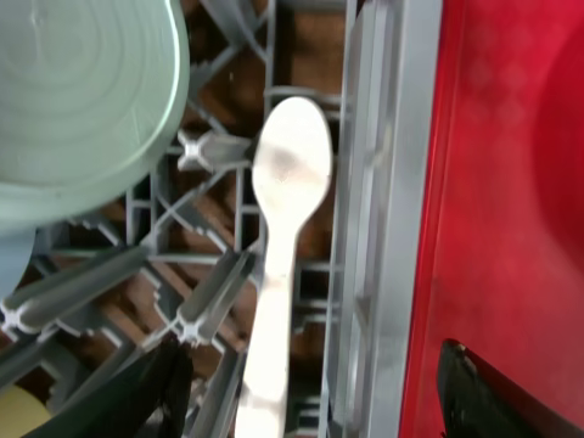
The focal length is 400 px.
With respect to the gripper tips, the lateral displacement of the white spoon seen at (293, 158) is 0.8 centimetres to the left.
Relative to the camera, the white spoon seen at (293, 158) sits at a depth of 16.3 centimetres.
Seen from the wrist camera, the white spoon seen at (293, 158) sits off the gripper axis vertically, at 2.3 centimetres up.
